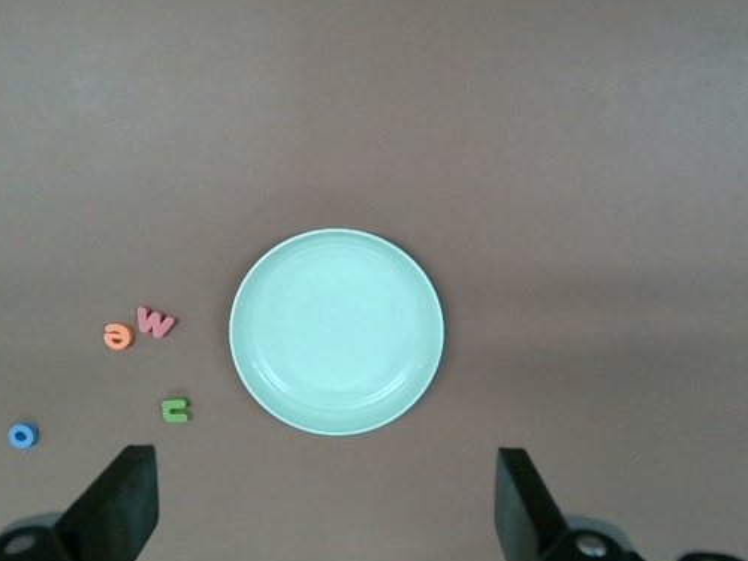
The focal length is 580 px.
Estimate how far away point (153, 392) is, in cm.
57.4
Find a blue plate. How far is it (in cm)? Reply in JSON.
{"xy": [338, 314], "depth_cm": 55.7}
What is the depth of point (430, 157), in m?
0.541
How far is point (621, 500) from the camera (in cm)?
59.0
